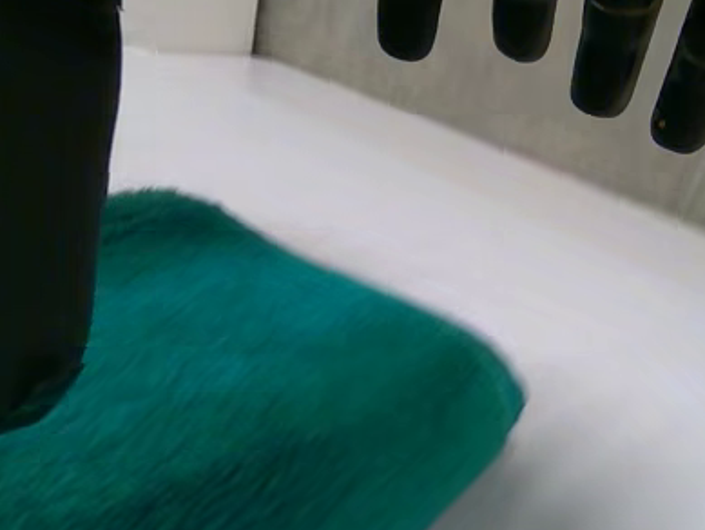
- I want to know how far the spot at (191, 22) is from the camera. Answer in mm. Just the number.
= 847
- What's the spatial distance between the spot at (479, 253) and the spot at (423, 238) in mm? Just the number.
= 35
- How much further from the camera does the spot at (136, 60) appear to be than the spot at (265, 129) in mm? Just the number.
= 144
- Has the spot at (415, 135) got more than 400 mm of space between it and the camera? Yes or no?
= Yes
